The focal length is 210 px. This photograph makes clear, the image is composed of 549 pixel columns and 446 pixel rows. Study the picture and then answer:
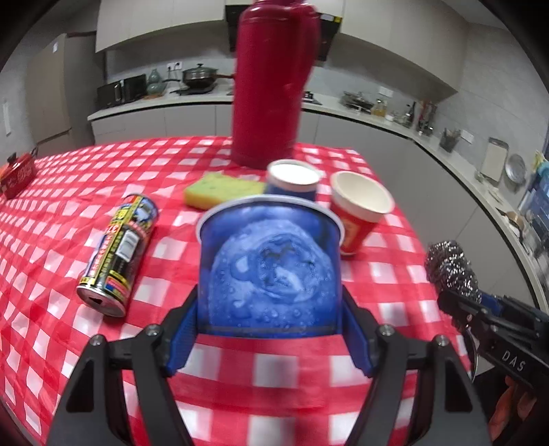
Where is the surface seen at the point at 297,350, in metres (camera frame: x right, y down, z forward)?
(0.026, 0.100, 0.158)

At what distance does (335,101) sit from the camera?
5.319ft

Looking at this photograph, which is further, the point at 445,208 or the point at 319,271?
the point at 445,208

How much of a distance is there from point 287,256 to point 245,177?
289 millimetres

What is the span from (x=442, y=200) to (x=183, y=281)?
161.0 cm

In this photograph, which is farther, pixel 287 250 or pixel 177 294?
pixel 177 294

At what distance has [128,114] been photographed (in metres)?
1.26

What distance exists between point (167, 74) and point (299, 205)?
7.582 feet

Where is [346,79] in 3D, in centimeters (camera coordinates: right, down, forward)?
(75.7, -148.5, 150.4)

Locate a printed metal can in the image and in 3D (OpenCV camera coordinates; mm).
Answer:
[118,257], at (-135, 21, 154)

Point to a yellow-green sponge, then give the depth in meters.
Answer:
[222, 190], 0.270 meters

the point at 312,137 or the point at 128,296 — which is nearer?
the point at 128,296

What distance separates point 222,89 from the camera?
1.54 metres

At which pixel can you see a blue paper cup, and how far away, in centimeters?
(271,268), 7.3 centimeters

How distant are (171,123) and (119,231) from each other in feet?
5.30

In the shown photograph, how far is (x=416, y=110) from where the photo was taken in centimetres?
154.9

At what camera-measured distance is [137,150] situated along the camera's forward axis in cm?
41.7

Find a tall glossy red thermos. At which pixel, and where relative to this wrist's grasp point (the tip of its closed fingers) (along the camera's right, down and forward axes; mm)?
(271, 79), offset (6, -270, 125)

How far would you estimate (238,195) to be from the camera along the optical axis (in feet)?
0.86

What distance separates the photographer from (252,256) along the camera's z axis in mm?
76

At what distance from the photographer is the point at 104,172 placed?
337 millimetres

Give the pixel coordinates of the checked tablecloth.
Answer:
[68,213]
